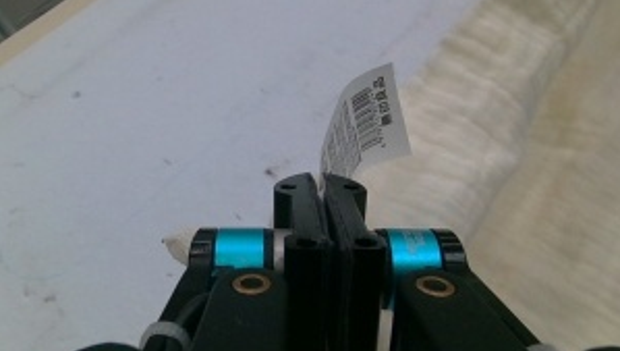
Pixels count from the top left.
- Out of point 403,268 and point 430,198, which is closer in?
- point 403,268
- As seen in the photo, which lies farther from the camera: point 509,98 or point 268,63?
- point 268,63
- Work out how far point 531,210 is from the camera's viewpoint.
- about 0.182 metres
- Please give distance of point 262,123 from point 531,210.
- about 0.130 metres
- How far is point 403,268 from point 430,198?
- about 0.095 metres
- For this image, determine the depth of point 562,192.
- about 0.185 metres
